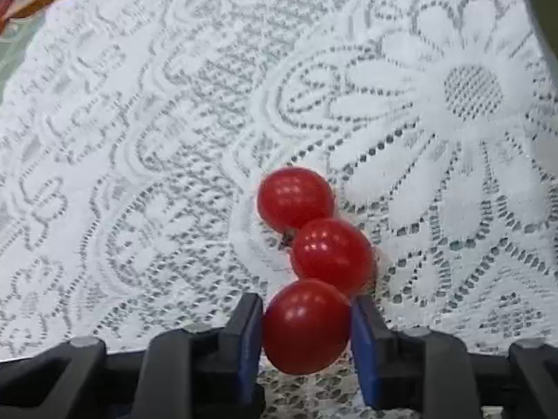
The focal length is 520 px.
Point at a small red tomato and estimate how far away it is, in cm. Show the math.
Location: (306, 323)
Edge pixels: (306, 280), (306, 373)
Size in the image = 373 - 280 = 93 px
Physical size ~ 2.6 cm
Depth = focal length * physical size / size in the image = 520 * 2.6 / 93 = 14.5 cm
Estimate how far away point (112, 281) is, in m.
0.264
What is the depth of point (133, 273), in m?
0.261
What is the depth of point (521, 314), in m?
0.173
